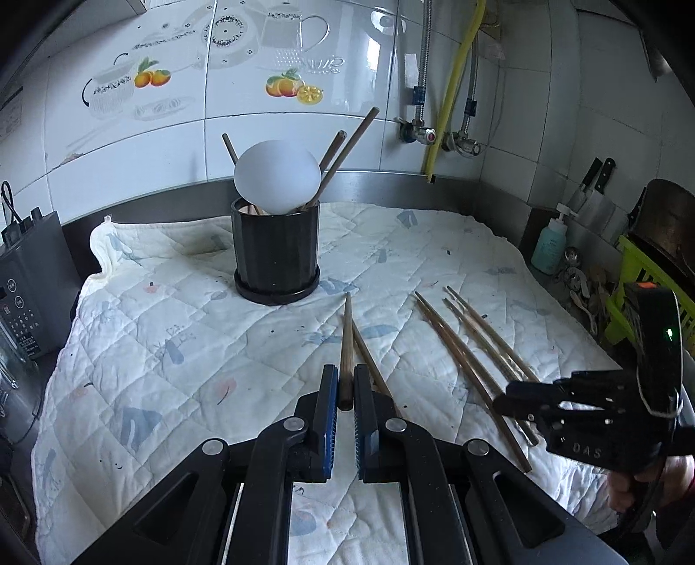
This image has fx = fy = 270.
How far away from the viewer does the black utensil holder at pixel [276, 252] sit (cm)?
around 28.1 cm
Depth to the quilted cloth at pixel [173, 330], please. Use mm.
around 257 mm
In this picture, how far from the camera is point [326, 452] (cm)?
around 7.3 cm
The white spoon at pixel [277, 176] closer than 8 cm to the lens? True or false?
false
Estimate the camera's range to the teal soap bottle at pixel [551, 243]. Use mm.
around 454 mm
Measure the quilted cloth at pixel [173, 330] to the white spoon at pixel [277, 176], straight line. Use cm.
around 20.5 cm
